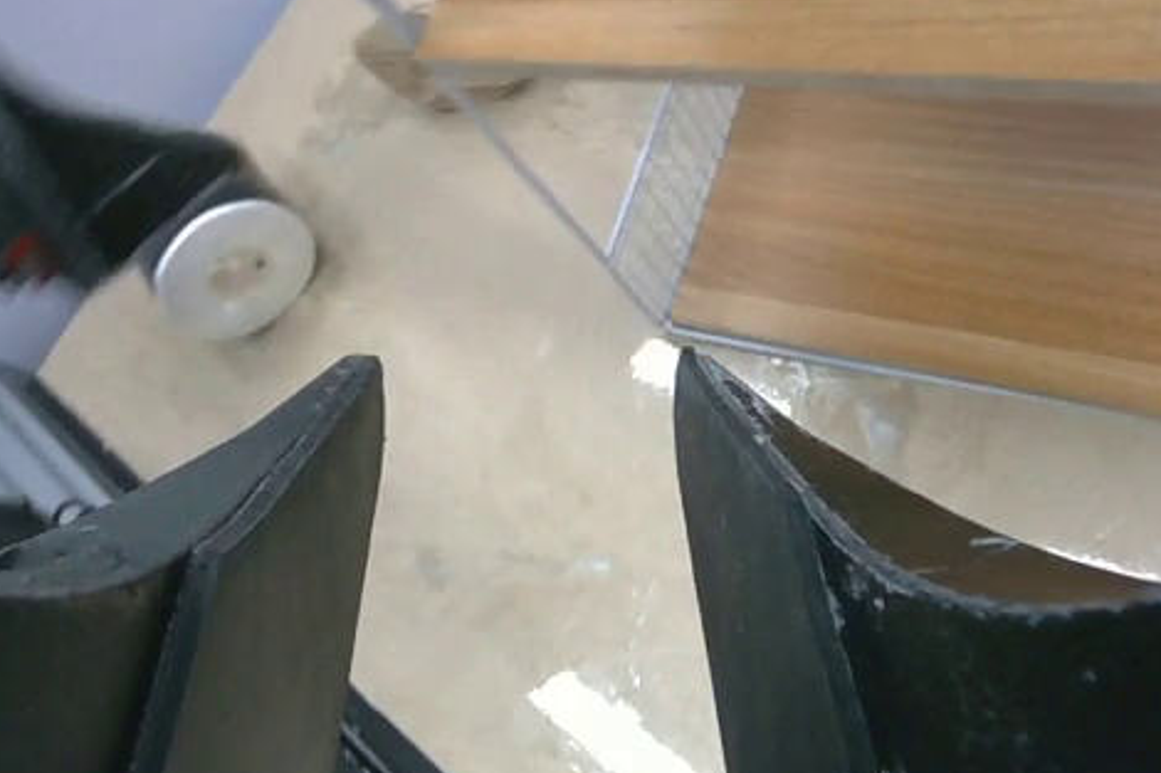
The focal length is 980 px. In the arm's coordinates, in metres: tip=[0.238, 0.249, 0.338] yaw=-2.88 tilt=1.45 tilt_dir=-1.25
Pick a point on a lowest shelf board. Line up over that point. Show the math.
Lowest shelf board: pixel (1102, 255)
Spot straight below the gripper: (893, 664)
Gap right in the picture: about 0.118 m
Gap up in the picture: about 0.152 m
Picture right, in the arm's axes = (cos(yaw), sin(yaw)) = (cos(-2.88), sin(-2.88)) = (-0.966, -0.259)
Picture up, in the arm's axes = (-sin(yaw), cos(yaw)) = (0.259, -0.966)
Move = gap right * picture right + gap up * picture up = 0.118 * (-0.966, -0.259) + 0.152 * (0.259, -0.966) = (-0.075, -0.177) m
Target = tip + move = (0.238, 0.249) + (-0.075, -0.177) = (0.163, 0.072) m
Length of the move = sqrt((-0.075)^2 + (-0.177)^2) = 0.192 m
Lined up already (within 0.02 m)? 0.192 >= 0.02, so no
